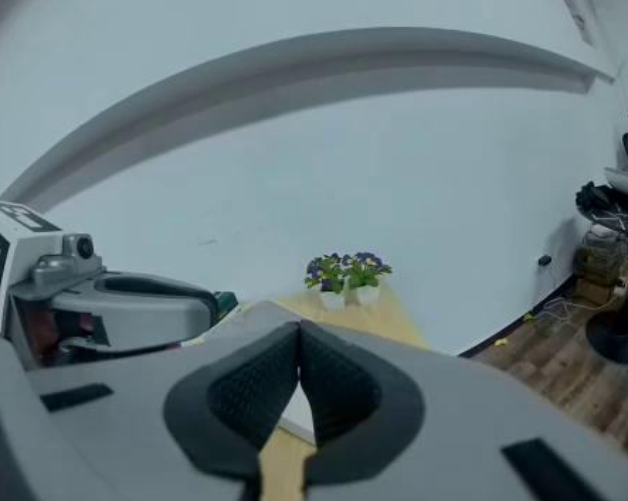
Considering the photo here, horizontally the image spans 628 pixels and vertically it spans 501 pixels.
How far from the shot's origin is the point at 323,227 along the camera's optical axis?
71.1cm

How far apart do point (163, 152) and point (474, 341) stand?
1652 mm

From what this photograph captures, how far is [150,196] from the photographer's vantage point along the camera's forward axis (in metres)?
0.620

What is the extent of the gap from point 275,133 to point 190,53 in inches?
13.57

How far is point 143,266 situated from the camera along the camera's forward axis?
0.692 m

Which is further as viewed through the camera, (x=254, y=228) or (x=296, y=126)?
(x=254, y=228)

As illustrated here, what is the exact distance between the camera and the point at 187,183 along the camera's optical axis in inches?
24.48

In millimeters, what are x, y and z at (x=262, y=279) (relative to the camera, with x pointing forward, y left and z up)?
(746, 179, -105)

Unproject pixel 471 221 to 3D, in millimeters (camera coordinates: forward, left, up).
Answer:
(770, -646, 101)

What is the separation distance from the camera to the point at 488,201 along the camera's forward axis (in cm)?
75.4

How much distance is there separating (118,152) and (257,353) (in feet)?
3.042

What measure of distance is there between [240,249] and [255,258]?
61 millimetres

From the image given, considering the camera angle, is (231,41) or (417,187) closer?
(231,41)

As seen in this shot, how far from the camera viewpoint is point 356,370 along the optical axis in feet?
0.230

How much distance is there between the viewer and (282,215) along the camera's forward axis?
2.251 ft

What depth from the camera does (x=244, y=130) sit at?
0.590 metres

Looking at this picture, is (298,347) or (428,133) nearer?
(298,347)

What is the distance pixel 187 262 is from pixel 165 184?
0.288 metres

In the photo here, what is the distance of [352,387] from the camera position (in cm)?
7.1

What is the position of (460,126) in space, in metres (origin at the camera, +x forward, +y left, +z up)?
(0.649, -0.569, 0.454)

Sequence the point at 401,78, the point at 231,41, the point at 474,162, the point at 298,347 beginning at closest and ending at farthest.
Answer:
1. the point at 298,347
2. the point at 231,41
3. the point at 401,78
4. the point at 474,162

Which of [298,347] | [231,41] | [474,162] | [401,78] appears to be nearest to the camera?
[298,347]

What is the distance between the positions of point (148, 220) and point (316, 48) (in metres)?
0.806
